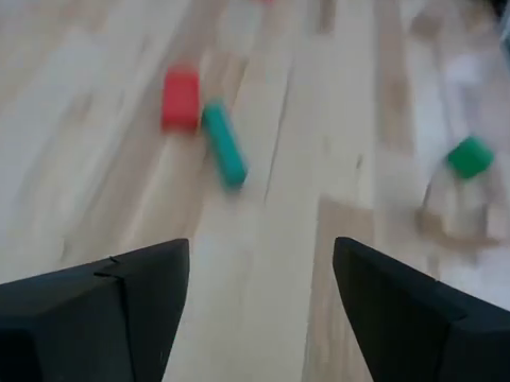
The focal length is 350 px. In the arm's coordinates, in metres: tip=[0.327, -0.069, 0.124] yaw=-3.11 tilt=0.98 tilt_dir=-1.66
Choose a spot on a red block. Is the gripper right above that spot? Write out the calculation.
Red block: at (181, 83)
Spot straight below the gripper: (214, 343)
Error right in the picture ≈ -0.037 m
Error up in the picture ≈ 0.208 m
Picture right, in the arm's axes = (cos(yaw), sin(yaw)) = (cos(-3.11), sin(-3.11)) = (-1.000, -0.032)
Picture up, in the arm's axes = (-sin(yaw), cos(yaw)) = (0.032, -1.000)
Move = error right * picture right + error up * picture up = -0.037 * (-1.000, -0.032) + 0.208 * (0.032, -1.000) = (0.044, -0.207) m
Goal = tip + move = (0.327, -0.069) + (0.044, -0.207) = (0.371, -0.276) m
Length of the move = sqrt(0.044^2 + (-0.207)^2) = 0.212 m
Lined up (within 0.02 m)? 0.212 >= 0.02, so no
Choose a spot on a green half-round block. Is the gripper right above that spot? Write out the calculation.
Green half-round block: at (472, 155)
Spot straight below the gripper: (214, 343)
Error right in the picture ≈ 0.224 m
Error up in the picture ≈ 0.157 m
Picture right, in the arm's axes = (cos(yaw), sin(yaw)) = (cos(-3.11), sin(-3.11)) = (-1.000, -0.032)
Picture up, in the arm's axes = (-sin(yaw), cos(yaw)) = (0.032, -1.000)
Move = error right * picture right + error up * picture up = 0.224 * (-1.000, -0.032) + 0.157 * (0.032, -1.000) = (-0.219, -0.164) m
Goal = tip + move = (0.327, -0.069) + (-0.219, -0.164) = (0.108, -0.233) m
Length of the move = sqrt((-0.219)^2 + (-0.164)^2) = 0.274 m
Lined up (within 0.02 m)? 0.274 >= 0.02, so no
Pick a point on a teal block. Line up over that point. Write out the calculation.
Teal block: at (217, 123)
Spot straight below the gripper: (214, 343)
Error right in the picture ≈ -0.005 m
Error up in the picture ≈ 0.156 m
Picture right, in the arm's axes = (cos(yaw), sin(yaw)) = (cos(-3.11), sin(-3.11)) = (-1.000, -0.032)
Picture up, in the arm's axes = (-sin(yaw), cos(yaw)) = (0.032, -1.000)
Move = error right * picture right + error up * picture up = -0.005 * (-1.000, -0.032) + 0.156 * (0.032, -1.000) = (0.010, -0.156) m
Goal = tip + move = (0.327, -0.069) + (0.010, -0.156) = (0.337, -0.225) m
Length of the move = sqrt(0.010^2 + (-0.156)^2) = 0.156 m
Lined up before the move (within 0.02 m)? 0.156 >= 0.02, so no
